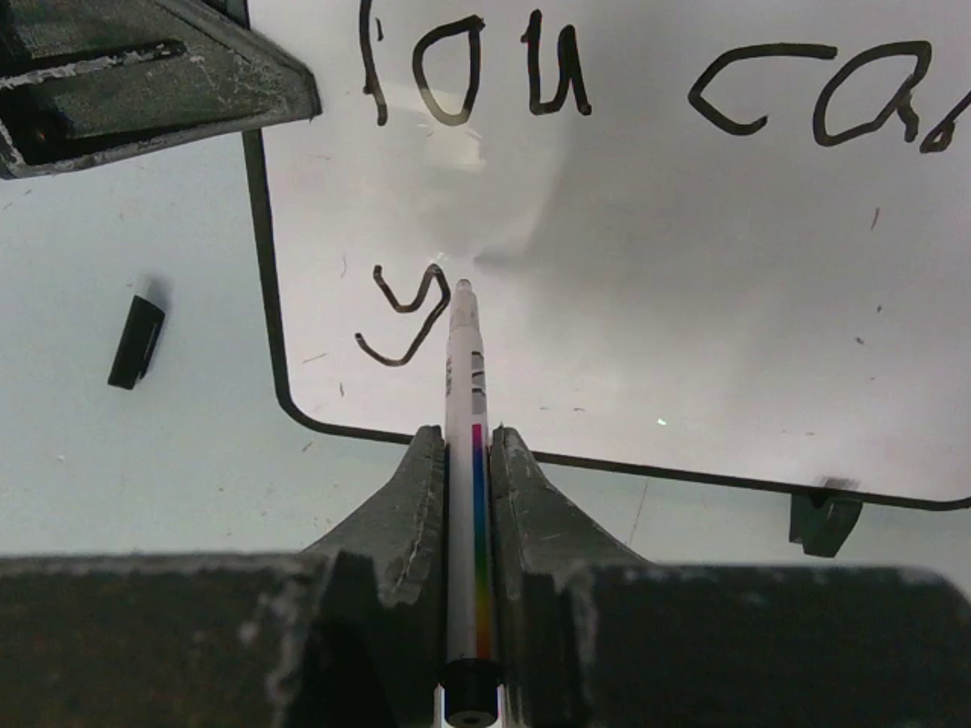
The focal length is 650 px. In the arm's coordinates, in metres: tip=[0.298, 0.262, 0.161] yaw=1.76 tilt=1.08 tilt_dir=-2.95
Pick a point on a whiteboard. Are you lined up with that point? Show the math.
Whiteboard: pixel (798, 304)
Spot straight below the gripper: (473, 442)
Error right in the picture ~ 0.106 m
Error up in the picture ~ 0.050 m
Picture right, in the arm's axes = (cos(yaw), sin(yaw)) = (cos(1.76), sin(1.76)) = (-0.188, 0.982)
Picture up, in the arm's axes = (-sin(yaw), cos(yaw)) = (-0.982, -0.188)
Move = error right * picture right + error up * picture up = 0.106 * (-0.188, 0.982) + 0.050 * (-0.982, -0.188) = (-0.069, 0.095) m
Target = tip + move = (0.298, 0.262) + (-0.069, 0.095) = (0.229, 0.357) m
Length of the move = sqrt((-0.069)**2 + 0.095**2) = 0.117 m
Lined up (within 0.02 m)? 0.117 >= 0.02, so no
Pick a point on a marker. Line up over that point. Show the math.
Marker: pixel (472, 674)
Spot straight below the gripper: (473, 442)
Error right in the picture ~ 0.001 m
Error up in the picture ~ -0.036 m
Picture right, in the arm's axes = (cos(yaw), sin(yaw)) = (cos(1.76), sin(1.76)) = (-0.188, 0.982)
Picture up, in the arm's axes = (-sin(yaw), cos(yaw)) = (-0.982, -0.188)
Move = error right * picture right + error up * picture up = 0.001 * (-0.188, 0.982) + (-0.036) * (-0.982, -0.188) = (0.035, 0.008) m
Target = tip + move = (0.298, 0.262) + (0.035, 0.008) = (0.333, 0.270) m
Length of the move = sqrt(0.035**2 + 0.008**2) = 0.036 m
Lined up to begin with (within 0.02 m)? 0.036 >= 0.02, so no
